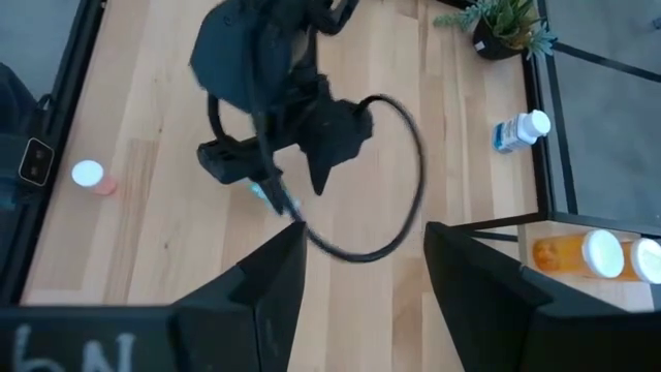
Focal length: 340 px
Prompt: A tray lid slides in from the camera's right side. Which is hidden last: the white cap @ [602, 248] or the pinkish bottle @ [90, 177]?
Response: The pinkish bottle.

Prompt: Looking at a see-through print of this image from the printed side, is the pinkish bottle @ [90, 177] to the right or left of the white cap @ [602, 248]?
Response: Left.

